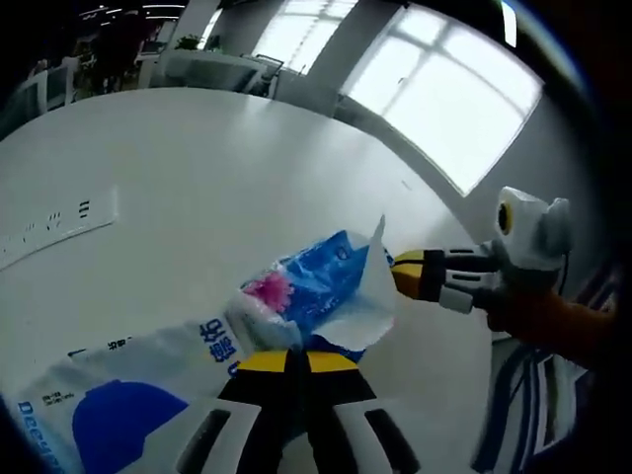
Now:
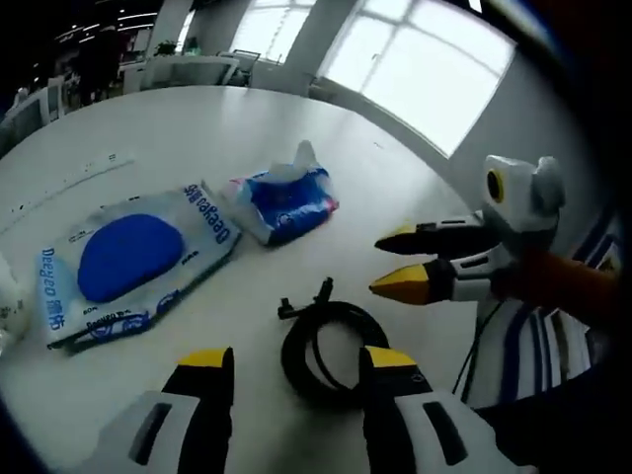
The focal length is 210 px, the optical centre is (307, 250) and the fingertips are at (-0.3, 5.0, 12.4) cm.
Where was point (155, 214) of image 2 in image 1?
[147, 380]
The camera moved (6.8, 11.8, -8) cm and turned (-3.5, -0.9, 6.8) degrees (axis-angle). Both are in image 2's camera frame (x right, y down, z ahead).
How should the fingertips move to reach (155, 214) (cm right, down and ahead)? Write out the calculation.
In image 1: (147, 380)
Lens distortion: too large to triangulate
Depth by eye: about 17.3 cm
Right of the camera: about -15.7 cm
Down from the camera: about -3.7 cm
From the fingertips = (right, down, depth) - fingertips = (-15.7, -3.7, 17.3) - (-0.3, 5.0, 12.4) = (-15.4, -8.7, 4.9) cm
Between the fingers? no
